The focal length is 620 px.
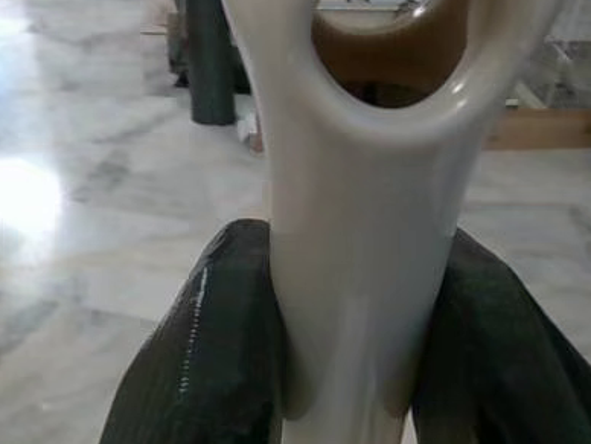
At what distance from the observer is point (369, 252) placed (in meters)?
0.065

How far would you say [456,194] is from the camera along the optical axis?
7.0cm

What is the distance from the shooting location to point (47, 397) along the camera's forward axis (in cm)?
104.6

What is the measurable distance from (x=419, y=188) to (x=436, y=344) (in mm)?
25

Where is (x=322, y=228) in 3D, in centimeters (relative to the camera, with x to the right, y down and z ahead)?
(0.3, 0.1, 6.5)

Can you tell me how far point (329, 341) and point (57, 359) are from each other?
45.24 inches

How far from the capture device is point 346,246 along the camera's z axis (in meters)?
0.065

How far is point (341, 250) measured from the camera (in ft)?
0.214

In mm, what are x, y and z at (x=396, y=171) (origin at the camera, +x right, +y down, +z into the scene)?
(10, -5, 62)

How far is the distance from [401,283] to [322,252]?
1.0 cm

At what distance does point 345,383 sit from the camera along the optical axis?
79mm

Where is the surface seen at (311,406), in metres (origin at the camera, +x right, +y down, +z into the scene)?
(0.002, 0.024, 0.082)

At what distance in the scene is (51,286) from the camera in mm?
1269

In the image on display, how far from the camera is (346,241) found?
0.064m

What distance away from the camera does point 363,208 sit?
6.3cm
